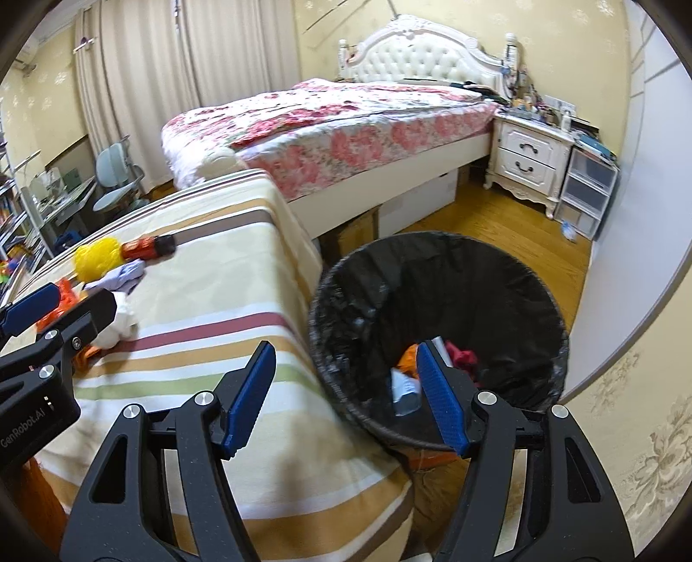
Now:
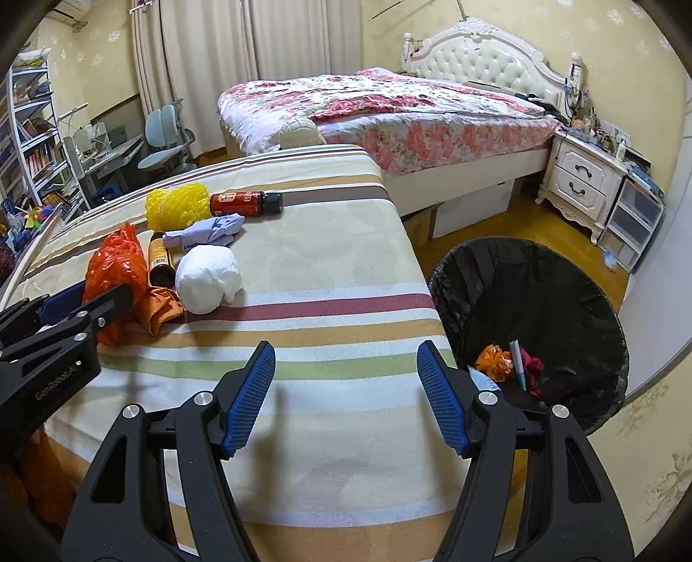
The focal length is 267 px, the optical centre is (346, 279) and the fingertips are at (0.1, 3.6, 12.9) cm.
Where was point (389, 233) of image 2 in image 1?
[253, 257]
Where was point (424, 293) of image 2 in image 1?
[270, 311]
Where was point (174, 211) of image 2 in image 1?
[92, 265]
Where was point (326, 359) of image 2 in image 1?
[183, 377]
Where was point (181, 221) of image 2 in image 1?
[98, 272]
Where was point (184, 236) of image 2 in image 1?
[99, 285]
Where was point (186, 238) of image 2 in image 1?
[100, 287]
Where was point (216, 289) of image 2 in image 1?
[111, 330]
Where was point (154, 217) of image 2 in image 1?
[81, 271]
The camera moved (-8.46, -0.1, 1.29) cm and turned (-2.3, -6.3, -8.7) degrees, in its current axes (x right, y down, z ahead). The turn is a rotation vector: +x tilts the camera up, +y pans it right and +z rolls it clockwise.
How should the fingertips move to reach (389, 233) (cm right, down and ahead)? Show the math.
In image 1: (253, 257)
Lens distortion: small
Corrected for the turn = (253, 257) rotated by (2.3, 6.3, 8.7) degrees = (289, 236)
Disparity in x = 289 - 389 = -100 px
Pixels from centre = 289 - 346 = -57 px
Depth = (focal length * move right - pixels from centre * move ahead) / disparity = (267 * (-8.46) - (-57) * 1.29) / (-100) = (-2258.82 - (-73.53)) / (-100) = -2185.29 / (-100) = 21.9 cm
Right of the camera = (x - centre x) * depth / focal length = (389 - 346) * 21.9 / 267 = 3.5 cm
Down from the camera = (y - centre y) * depth / focal length = (233 - 279) * 21.9 / 267 = -3.8 cm
Offset = (right, down, depth) - fingertips = (3.5, -3.8, 21.9) - (0.1, 3.6, 12.9) = (3.4, -7.4, 9.0) cm
Between the fingers? no
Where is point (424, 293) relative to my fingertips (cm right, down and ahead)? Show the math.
In image 1: (270, 311)
Lens distortion: small
Corrected for the turn = (270, 311) rotated by (2.3, 6.3, 8.7) degrees = (298, 290)
Disparity in x = 298 - 424 = -126 px
Pixels from centre = 298 - 346 = -48 px
Depth = (focal length * move right - pixels from centre * move ahead) / disparity = (267 * (-8.46) - (-48) * 1.29) / (-126) = (-2258.82 - (-61.92)) / (-126) = -2196.9 / (-126) = 17.4 cm
Right of the camera: about 5.3 cm
Down from the camera: about 0.9 cm
Offset = (right, down, depth) - fingertips = (5.3, 0.9, 17.4) - (0.1, 3.6, 12.9) = (5.2, -2.7, 4.5) cm
Between the fingers? no
